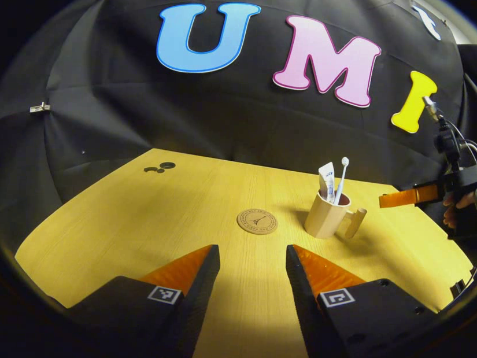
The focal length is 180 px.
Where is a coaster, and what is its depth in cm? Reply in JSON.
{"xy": [257, 221], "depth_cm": 37.6}
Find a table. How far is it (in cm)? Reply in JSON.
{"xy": [147, 214], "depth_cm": 32.2}
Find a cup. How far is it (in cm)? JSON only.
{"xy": [327, 215], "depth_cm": 32.7}
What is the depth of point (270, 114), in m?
0.581
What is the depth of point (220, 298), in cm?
19.1
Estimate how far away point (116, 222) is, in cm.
26.9
